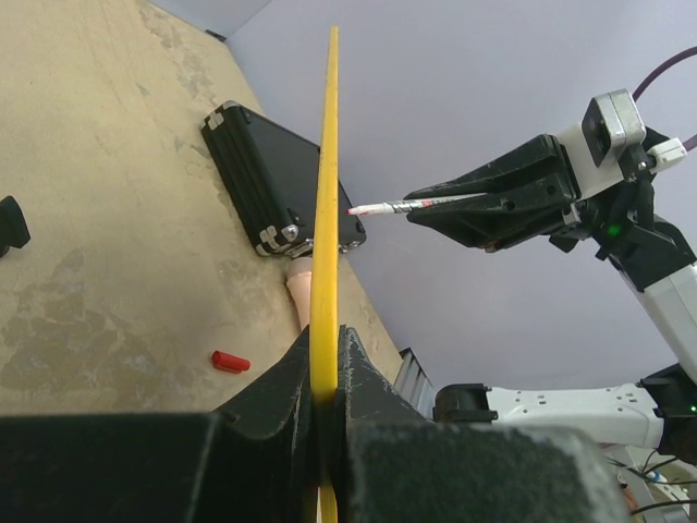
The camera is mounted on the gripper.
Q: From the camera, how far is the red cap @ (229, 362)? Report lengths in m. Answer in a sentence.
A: The camera is separated from the red cap @ (229, 362) by 0.396 m.
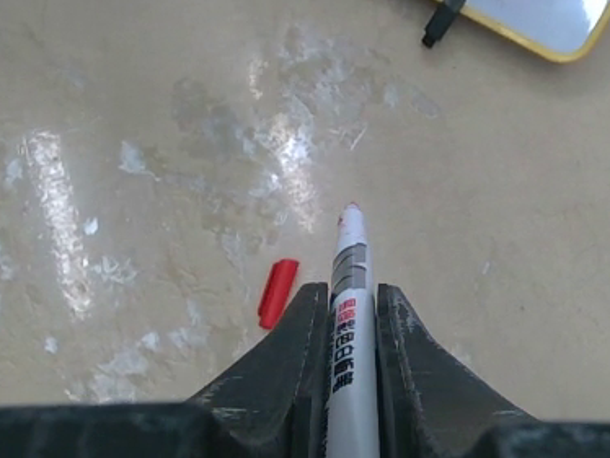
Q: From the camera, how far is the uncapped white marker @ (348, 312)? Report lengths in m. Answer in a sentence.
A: The camera is separated from the uncapped white marker @ (348, 312) by 0.133 m.
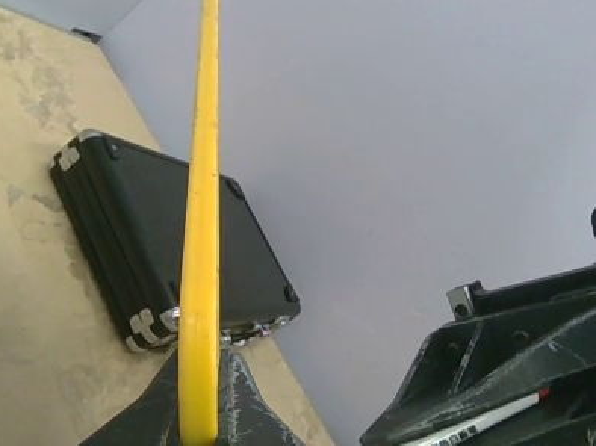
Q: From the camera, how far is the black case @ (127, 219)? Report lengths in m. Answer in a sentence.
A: The camera is separated from the black case @ (127, 219) by 0.504 m.
